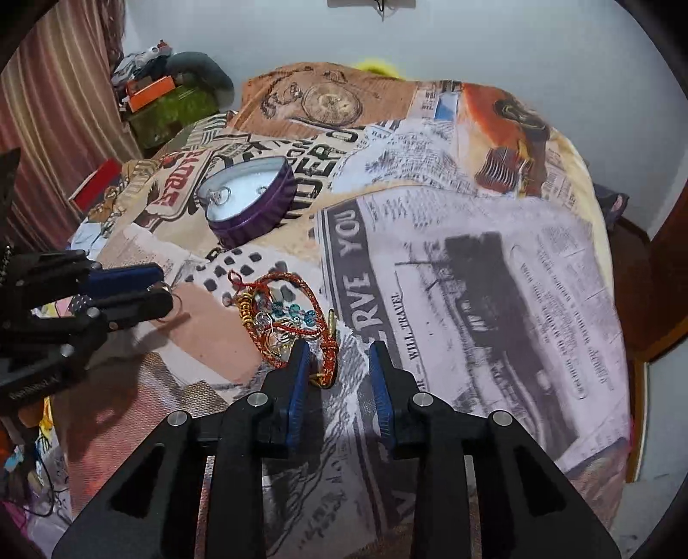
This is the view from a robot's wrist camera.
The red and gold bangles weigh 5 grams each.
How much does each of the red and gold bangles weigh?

5 grams

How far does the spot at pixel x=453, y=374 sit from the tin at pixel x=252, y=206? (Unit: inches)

7.5

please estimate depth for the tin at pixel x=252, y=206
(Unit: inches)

8.1

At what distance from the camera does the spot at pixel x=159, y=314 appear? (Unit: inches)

4.9

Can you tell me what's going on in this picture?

Black gripper jaws with blue tips reach toward a tangle of red and gold jewellery on a newspaper-print bedspread, with a purple container holding a few small items further back.

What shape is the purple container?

Like a heart

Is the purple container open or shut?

Open

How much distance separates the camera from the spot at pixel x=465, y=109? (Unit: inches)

18.4

